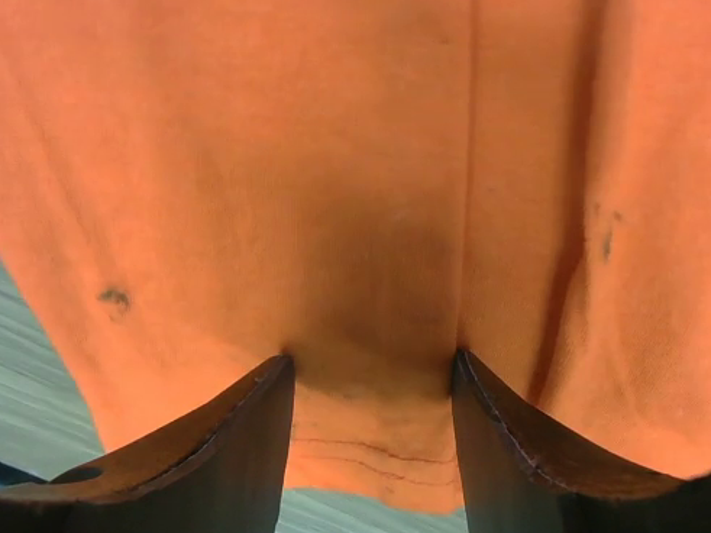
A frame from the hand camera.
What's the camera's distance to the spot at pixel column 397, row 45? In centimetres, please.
Approximately 10.5 centimetres.
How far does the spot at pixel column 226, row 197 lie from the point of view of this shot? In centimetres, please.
Approximately 12.7 centimetres.
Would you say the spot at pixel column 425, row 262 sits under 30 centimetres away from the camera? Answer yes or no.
Yes.
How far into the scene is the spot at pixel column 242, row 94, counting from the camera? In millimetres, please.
Approximately 113 millimetres.
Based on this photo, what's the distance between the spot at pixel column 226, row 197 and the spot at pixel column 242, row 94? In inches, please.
Approximately 0.9 inches.
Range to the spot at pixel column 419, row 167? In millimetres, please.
Approximately 118 millimetres.
